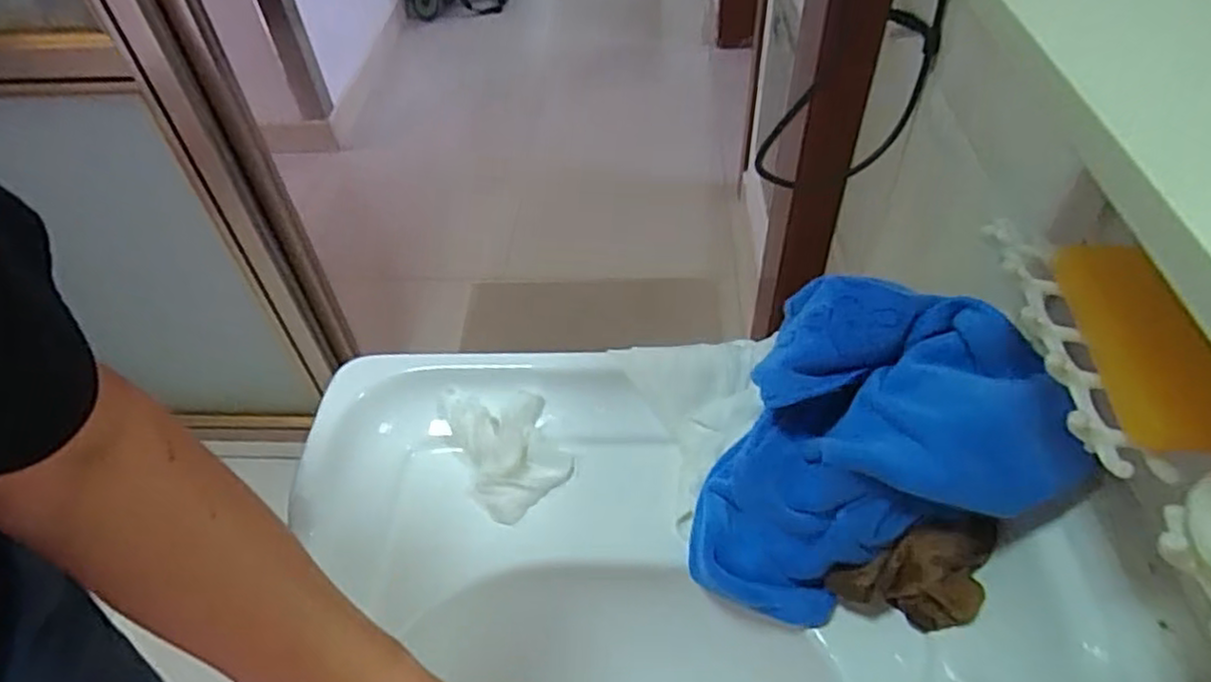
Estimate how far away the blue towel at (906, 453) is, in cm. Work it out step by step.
Endpoints: (689, 573), (1054, 379)
Real span ≈ 25.3 cm
Span in pixels = √((1054 − 689)² + (573 − 379)²) = 413 px
Focal length ≈ 710 px
Distance = focal length × real span ÷ span in pixels = 710 × 25.3 ÷ 413 = 43.5 cm
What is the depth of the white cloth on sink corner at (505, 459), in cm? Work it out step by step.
Endpoints: (453, 391), (517, 523)
Real span ≈ 10.6 cm
Span in pixels = √((517 − 453)² + (523 − 391)²) = 147 px
Distance = focal length × real span ÷ span in pixels = 710 × 10.6 ÷ 147 = 51.2 cm
